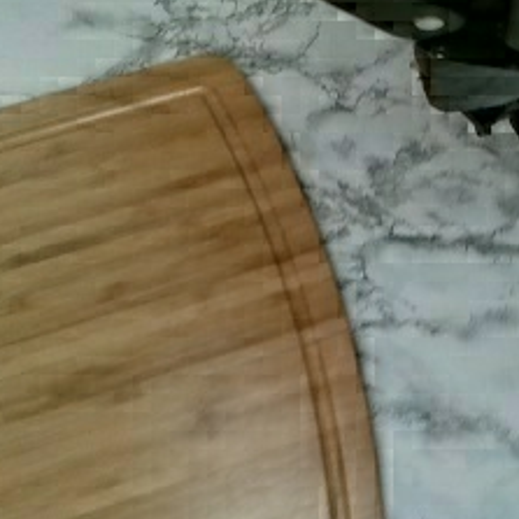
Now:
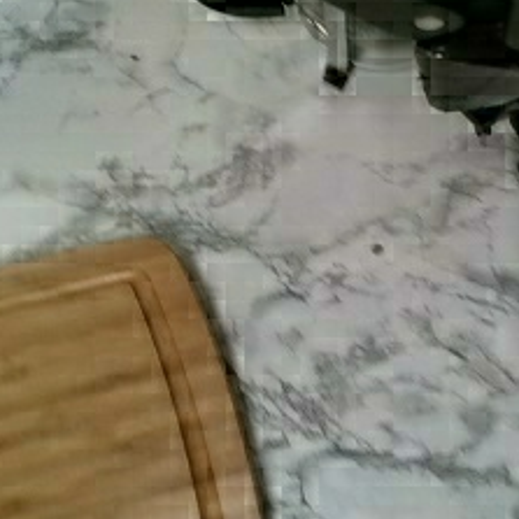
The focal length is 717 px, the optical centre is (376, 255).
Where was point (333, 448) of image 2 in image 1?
[388, 234]
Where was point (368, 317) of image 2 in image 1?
[412, 124]
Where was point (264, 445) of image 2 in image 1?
[328, 236]
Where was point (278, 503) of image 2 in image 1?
[345, 282]
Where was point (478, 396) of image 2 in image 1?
[511, 185]
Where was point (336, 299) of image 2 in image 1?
[381, 110]
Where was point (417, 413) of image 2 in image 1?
[459, 202]
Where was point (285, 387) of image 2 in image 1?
[342, 187]
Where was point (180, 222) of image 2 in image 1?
[234, 48]
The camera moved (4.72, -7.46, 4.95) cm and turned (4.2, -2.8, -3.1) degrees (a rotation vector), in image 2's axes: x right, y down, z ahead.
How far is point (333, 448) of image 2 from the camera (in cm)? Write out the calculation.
Match in image 1: (388, 234)
Lens distortion: small
Corrected for the turn = (388, 234) rotated by (-4.2, 2.8, 3.1) degrees = (423, 288)
Shift in y = 288 - 448 = -160 px
Pixels from centre = 288 - 255 = 33 px
Depth = (focal length × move down - pixels from centre × move ahead) / shift = (717 × (-7.46) - 33 × 4.95) / (-160) = (-5348.82 - 163.35) / (-160) = -5512.17 / (-160) = 34.5 cm
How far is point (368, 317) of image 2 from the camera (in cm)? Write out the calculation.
Match in image 1: (412, 124)
Lens distortion: small
Corrected for the turn = (412, 124) rotated by (-4.2, 2.8, 3.1) degrees = (452, 180)
Shift in y = 180 - 317 = -137 px
Pixels from centre = 180 - 255 = -75 px
Depth = (focal length × move down - pixels from centre × move ahead) / shift = (717 × (-7.46) - (-75) × 4.95) / (-137) = (-5348.82 - (-371.25)) / (-137) = -4977.57 / (-137) = 36.3 cm
